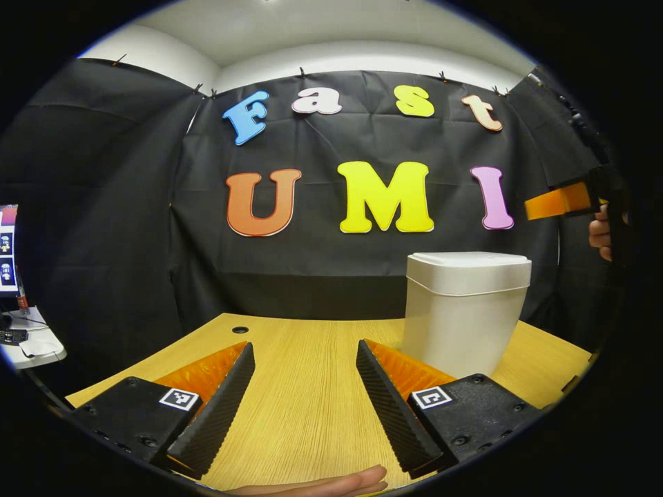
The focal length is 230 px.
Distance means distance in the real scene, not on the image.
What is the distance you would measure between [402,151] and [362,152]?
0.172 m

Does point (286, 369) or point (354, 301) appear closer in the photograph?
point (286, 369)

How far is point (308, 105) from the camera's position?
0.790 m

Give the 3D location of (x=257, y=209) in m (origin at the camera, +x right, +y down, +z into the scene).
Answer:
(-0.271, -0.166, 0.771)

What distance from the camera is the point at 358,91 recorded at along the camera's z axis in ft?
2.663

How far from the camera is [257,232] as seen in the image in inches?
30.12

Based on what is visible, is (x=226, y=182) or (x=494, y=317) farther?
(x=226, y=182)

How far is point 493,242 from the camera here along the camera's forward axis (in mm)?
753

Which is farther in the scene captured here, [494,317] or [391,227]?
[391,227]

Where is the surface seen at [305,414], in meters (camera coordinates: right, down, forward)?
(-0.032, 0.296, 0.252)

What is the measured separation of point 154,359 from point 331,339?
468 millimetres

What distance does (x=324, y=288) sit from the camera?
0.750 m

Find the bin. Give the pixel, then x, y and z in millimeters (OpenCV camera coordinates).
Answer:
(465, 310), at (194, 99, 264)

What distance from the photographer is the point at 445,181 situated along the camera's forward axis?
79.4 cm

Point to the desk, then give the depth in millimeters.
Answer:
[297, 344], 525 millimeters

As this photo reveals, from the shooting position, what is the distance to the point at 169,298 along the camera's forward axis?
72.3cm

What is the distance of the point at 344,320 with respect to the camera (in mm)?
753

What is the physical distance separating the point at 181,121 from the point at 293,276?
1.048m

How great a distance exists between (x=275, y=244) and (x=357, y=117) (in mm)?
704
